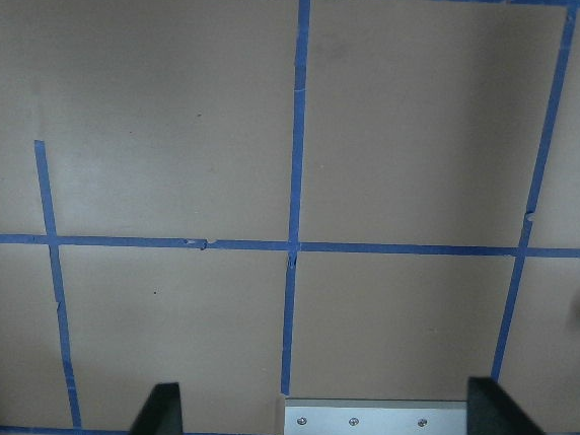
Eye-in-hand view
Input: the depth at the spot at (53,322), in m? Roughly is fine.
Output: 0.51
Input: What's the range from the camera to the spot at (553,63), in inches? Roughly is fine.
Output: 17
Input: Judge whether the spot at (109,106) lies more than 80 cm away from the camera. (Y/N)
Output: N.
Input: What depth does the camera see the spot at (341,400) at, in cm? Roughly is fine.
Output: 55
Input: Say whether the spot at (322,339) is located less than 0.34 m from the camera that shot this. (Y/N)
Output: N.
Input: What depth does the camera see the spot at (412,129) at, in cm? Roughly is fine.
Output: 45
